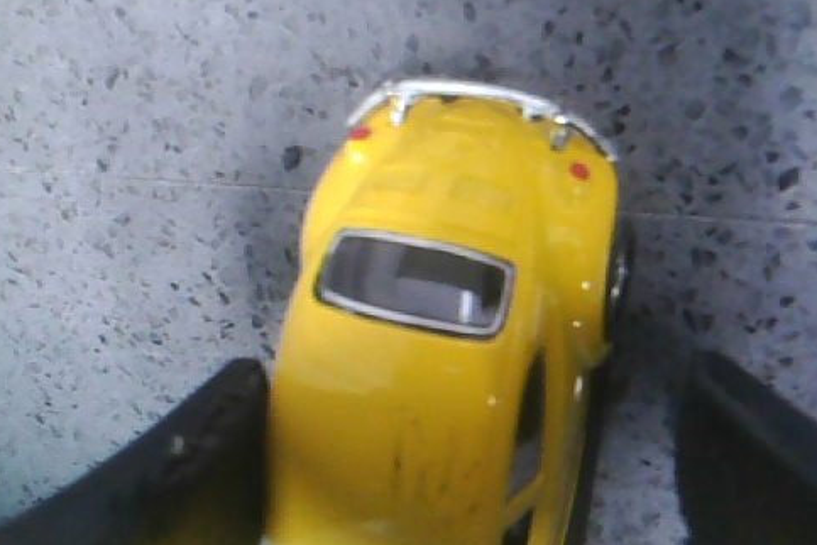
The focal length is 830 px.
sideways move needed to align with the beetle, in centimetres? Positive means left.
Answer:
+0.4
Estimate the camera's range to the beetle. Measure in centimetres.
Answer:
9.7
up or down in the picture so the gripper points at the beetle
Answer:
up
